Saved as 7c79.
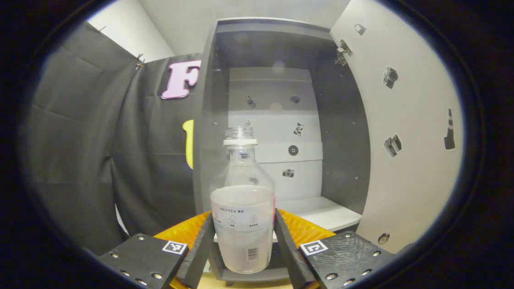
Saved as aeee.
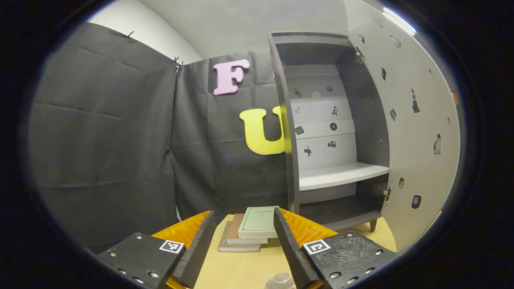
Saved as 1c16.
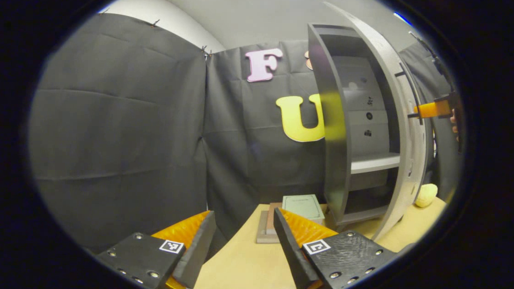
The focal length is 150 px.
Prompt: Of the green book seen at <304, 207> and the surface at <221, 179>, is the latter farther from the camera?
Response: yes

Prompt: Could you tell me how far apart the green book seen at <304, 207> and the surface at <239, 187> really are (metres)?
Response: 0.515

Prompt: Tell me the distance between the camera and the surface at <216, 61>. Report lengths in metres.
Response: 1.070

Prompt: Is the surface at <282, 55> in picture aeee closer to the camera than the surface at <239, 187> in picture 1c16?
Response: yes

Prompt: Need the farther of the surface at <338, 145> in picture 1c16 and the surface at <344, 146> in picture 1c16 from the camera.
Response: surface at <338, 145> in picture 1c16

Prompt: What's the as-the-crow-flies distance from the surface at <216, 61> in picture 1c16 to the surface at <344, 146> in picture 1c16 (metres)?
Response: 1.250

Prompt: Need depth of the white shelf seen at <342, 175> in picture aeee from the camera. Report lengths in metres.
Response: 0.474

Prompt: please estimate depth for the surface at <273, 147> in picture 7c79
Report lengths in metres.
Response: 0.541

